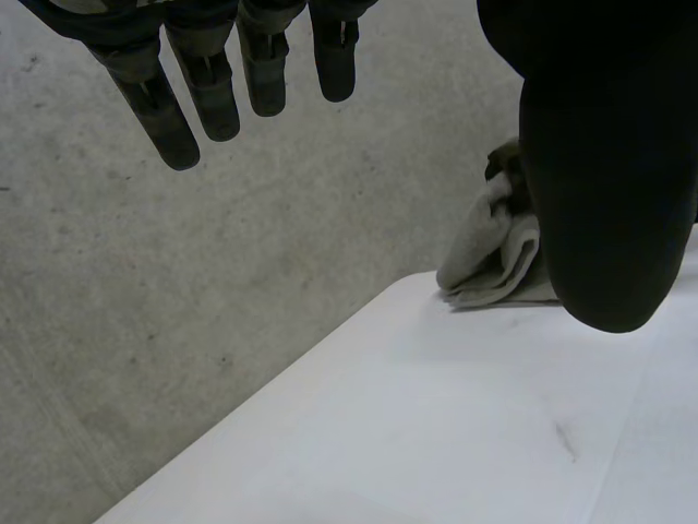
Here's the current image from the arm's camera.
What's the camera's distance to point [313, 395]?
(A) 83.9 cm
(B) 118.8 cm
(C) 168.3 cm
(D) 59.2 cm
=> D
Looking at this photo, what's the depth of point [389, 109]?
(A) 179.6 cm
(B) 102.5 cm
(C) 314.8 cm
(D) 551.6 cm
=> B
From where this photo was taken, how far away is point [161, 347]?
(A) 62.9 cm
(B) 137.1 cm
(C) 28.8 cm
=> A
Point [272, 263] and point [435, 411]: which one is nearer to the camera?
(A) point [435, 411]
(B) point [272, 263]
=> A
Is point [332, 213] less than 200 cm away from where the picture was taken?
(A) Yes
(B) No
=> A
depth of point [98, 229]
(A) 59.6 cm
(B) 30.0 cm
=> A
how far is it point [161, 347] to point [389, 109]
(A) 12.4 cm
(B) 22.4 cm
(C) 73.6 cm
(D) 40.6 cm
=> C
